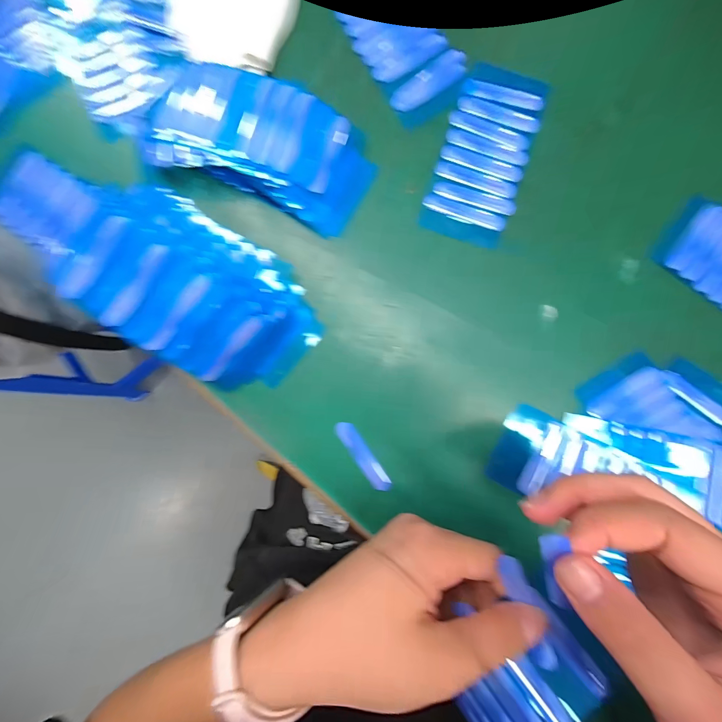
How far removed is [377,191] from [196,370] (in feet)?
0.539

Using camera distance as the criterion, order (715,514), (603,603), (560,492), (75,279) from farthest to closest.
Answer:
(715,514) > (75,279) > (560,492) > (603,603)

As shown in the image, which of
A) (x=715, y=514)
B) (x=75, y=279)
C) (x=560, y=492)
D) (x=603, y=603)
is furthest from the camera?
(x=715, y=514)

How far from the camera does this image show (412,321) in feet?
0.752

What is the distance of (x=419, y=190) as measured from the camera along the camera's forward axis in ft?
0.719

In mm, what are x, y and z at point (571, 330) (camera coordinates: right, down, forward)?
(140, -20, 216)

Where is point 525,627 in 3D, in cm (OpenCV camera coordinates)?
(7.5, 12.1, 14.7)

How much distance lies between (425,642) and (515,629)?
0.043 meters

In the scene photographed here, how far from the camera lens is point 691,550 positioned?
11.1 cm

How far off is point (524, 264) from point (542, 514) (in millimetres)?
158

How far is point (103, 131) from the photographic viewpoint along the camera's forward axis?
0.222 metres

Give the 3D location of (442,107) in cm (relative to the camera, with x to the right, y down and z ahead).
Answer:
(5.5, -17.2, 22.1)

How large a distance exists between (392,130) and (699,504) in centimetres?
32.2

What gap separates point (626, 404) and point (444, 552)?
0.517ft

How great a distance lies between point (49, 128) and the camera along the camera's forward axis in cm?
22.6

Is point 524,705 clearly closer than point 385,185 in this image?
Yes

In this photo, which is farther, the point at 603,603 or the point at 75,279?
the point at 75,279

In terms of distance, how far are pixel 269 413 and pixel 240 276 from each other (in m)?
0.091

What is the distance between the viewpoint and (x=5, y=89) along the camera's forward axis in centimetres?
22.7

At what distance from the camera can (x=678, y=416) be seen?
0.209m

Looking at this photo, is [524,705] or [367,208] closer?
[524,705]

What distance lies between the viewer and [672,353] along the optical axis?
8.57 inches

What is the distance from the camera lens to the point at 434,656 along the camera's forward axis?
0.451 ft
